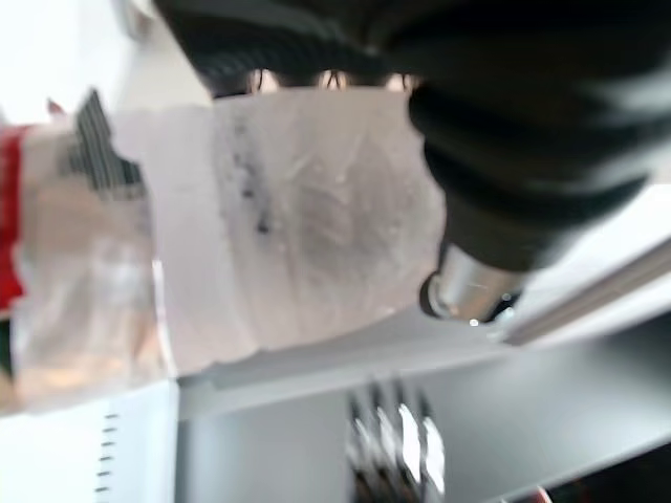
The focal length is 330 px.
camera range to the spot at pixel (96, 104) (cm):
13.0
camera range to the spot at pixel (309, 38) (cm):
8.8
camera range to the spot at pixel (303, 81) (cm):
11.5
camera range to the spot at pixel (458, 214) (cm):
8.8
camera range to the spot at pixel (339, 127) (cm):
14.6
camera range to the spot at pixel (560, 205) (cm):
7.1
